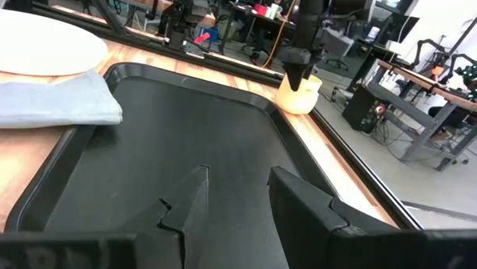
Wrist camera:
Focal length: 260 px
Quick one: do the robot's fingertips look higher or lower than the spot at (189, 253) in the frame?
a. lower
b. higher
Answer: b
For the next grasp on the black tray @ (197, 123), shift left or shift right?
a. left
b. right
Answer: a
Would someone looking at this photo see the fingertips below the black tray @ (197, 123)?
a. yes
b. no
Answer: a
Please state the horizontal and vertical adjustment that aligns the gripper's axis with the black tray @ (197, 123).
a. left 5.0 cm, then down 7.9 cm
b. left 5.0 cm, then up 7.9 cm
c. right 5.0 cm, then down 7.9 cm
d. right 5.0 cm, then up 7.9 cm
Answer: a
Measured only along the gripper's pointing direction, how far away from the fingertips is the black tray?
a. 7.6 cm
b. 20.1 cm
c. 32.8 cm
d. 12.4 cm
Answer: c
